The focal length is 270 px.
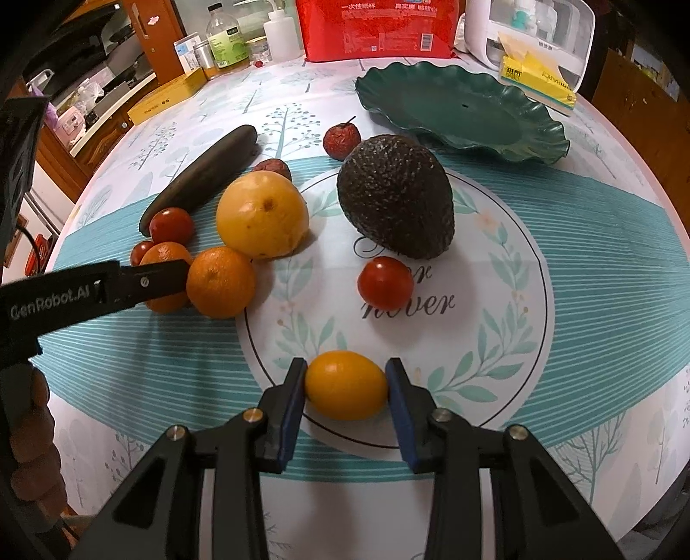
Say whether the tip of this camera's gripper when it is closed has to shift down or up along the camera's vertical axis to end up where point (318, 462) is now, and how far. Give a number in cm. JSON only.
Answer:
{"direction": "down", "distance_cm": 4.5}

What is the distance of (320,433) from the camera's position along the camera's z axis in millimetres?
117

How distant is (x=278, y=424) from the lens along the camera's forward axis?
0.241ft

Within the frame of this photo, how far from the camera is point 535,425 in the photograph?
0.340 feet

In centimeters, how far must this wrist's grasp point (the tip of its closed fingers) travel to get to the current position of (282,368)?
3.4

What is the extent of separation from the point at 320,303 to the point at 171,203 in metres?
0.144

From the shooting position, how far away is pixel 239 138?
0.184 metres

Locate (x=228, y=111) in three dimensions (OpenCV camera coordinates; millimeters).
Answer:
(-161, -253, 269)

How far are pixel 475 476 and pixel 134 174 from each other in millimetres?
432

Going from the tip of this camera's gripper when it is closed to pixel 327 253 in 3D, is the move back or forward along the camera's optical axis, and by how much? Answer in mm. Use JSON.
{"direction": "forward", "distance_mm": 27}

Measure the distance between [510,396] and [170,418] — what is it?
196 millimetres

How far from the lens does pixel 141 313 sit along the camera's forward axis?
0.153 metres

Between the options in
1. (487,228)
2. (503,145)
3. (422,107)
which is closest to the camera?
(487,228)

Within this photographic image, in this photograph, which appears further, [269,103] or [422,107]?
[269,103]

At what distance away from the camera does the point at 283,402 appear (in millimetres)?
84

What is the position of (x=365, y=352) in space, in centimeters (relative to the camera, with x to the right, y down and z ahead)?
(1.0, 2.8, 13.1)

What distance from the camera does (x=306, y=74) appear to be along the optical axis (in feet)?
0.980

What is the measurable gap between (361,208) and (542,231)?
140 millimetres

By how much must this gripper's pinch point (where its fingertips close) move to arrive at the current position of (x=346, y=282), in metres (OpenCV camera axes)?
(-0.001, -0.044, 0.018)

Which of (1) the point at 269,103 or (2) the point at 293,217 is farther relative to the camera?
(1) the point at 269,103

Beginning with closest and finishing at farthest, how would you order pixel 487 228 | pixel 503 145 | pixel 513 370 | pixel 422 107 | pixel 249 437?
pixel 249 437, pixel 513 370, pixel 487 228, pixel 503 145, pixel 422 107

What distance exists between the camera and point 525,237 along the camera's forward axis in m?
0.150

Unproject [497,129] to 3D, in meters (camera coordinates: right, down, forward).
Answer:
(0.154, -0.170, 0.195)

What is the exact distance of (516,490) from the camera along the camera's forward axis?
0.137ft

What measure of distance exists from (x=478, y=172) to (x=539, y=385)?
0.538ft

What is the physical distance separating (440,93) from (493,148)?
15.3cm
